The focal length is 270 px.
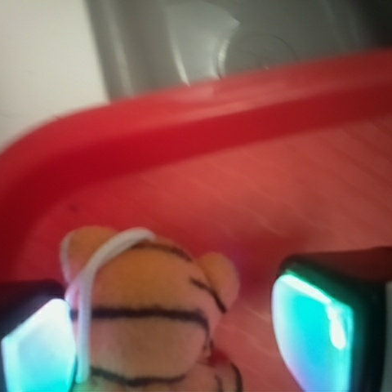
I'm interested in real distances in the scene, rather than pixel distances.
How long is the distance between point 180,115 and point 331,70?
0.050 metres

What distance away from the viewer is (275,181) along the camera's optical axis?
8.9 cm

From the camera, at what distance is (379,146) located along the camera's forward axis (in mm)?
94

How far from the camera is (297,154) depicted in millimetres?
90

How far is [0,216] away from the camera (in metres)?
0.070

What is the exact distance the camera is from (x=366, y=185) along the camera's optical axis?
9.2 cm

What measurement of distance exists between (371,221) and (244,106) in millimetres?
58

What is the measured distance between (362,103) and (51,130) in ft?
0.323

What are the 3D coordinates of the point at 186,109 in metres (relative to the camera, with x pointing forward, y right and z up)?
(0.078, -0.003, 0.025)

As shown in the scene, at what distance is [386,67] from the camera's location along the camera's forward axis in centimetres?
8.7

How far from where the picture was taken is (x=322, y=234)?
88 millimetres

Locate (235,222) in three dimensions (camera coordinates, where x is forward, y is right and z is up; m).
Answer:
(0.086, 0.012, -0.008)

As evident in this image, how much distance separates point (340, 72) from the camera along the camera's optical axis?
8.4 centimetres

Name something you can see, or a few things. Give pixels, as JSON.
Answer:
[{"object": "plush tiger", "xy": [146, 313]}]

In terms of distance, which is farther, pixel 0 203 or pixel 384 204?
pixel 384 204
